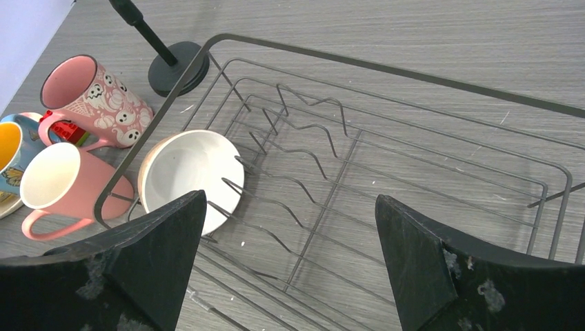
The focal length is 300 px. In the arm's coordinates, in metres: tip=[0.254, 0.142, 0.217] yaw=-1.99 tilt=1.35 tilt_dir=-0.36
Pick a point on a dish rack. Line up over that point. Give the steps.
Dish rack: at (338, 143)
Where the gripper would land: (340, 261)
Error right in the picture ≈ 0.007 m
Error up in the picture ≈ 0.147 m
Picture right, in the arm's axes = (cos(yaw), sin(yaw)) = (cos(-1.99), sin(-1.99)) = (-0.407, -0.913)
Picture up, in the arm's axes = (-sin(yaw), cos(yaw)) = (0.913, -0.407)
Move = error right · picture right + error up · picture up = 0.007 · (-0.407, -0.913) + 0.147 · (0.913, -0.407) = (0.131, -0.066) m
New position = tip + move = (0.254, 0.142) + (0.131, -0.066) = (0.385, 0.076) m
Length of the move = √(0.131² + (-0.066)²) = 0.147 m
Lined up to begin with (within 0.02 m)? 0.147 ≥ 0.02, so no
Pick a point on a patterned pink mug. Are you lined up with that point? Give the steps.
Patterned pink mug: at (88, 99)
Where the gripper would land: (340, 261)
Error right in the picture ≈ -0.289 m
Error up in the picture ≈ 0.190 m
Picture right, in the arm's axes = (cos(yaw), sin(yaw)) = (cos(-1.99), sin(-1.99)) = (-0.407, -0.913)
Picture up, in the arm's axes = (-sin(yaw), cos(yaw)) = (0.913, -0.407)
Move = error right · picture right + error up · picture up = -0.289 · (-0.407, -0.913) + 0.190 · (0.913, -0.407) = (0.291, 0.187) m
New position = tip + move = (0.254, 0.142) + (0.291, 0.187) = (0.545, 0.329) m
Length of the move = √(0.291² + 0.187²) = 0.346 m
Lined up (within 0.02 m)? 0.346 ≥ 0.02, so no
